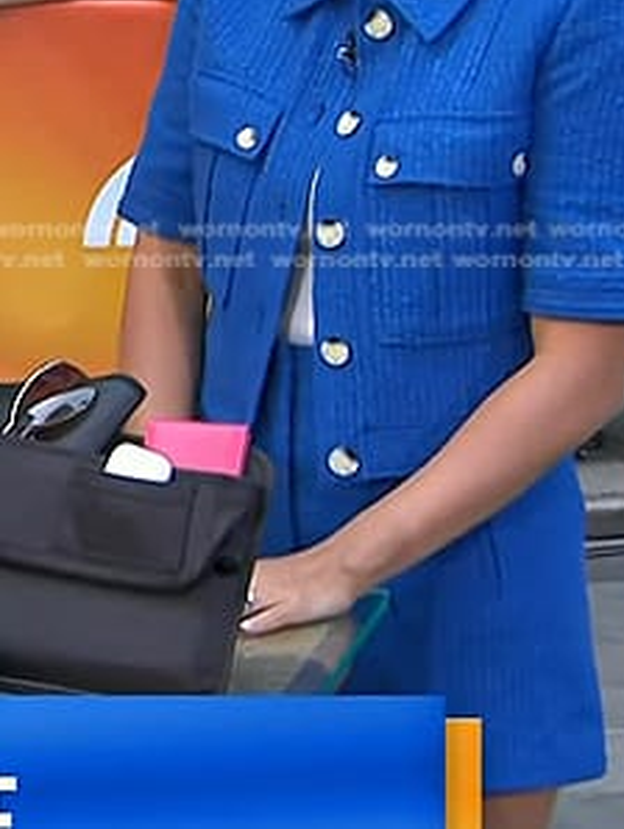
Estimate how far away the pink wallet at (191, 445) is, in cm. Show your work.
Edge pixels: (144, 440), (249, 452)
Physical size ~ 9.7 cm
Apparent size = sqrt((249 - 144)**2 + (452 - 440)**2) = 106 px
Focal length ~ 2600 px
Depth = focal length * physical size / apparent size = 2600 * 9.7 / 106 = 237.9 cm
